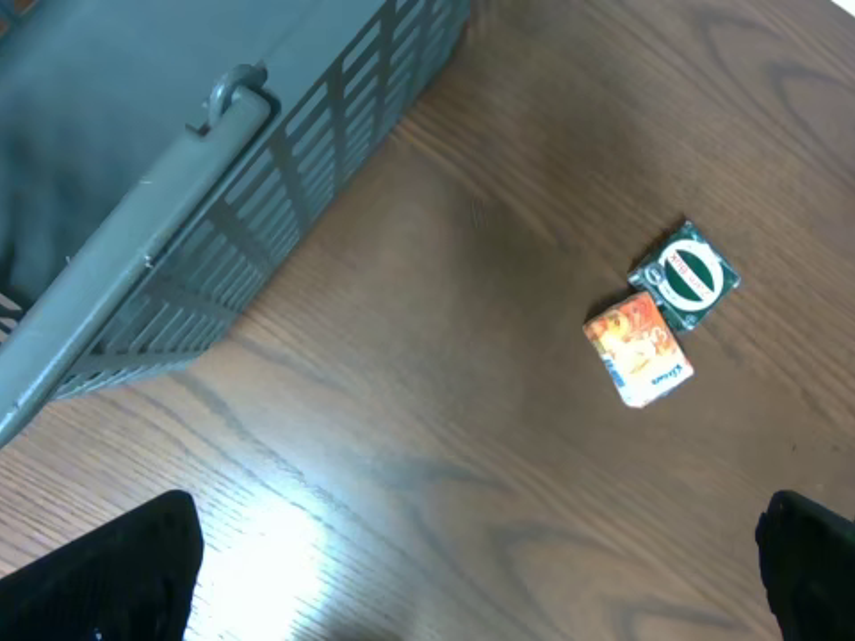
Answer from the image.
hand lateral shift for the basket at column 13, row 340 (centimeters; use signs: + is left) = 12.5
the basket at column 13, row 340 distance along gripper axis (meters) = 0.067
